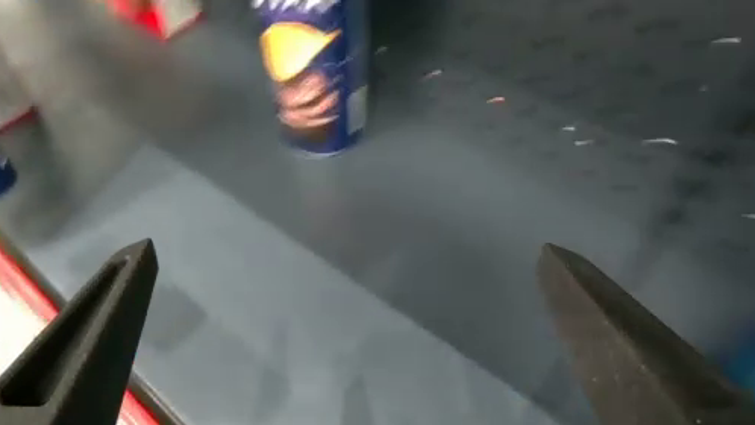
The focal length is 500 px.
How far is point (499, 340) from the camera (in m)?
0.291
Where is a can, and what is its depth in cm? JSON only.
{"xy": [314, 29], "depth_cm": 30.7}
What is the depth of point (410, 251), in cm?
32.8
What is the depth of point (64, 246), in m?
0.350
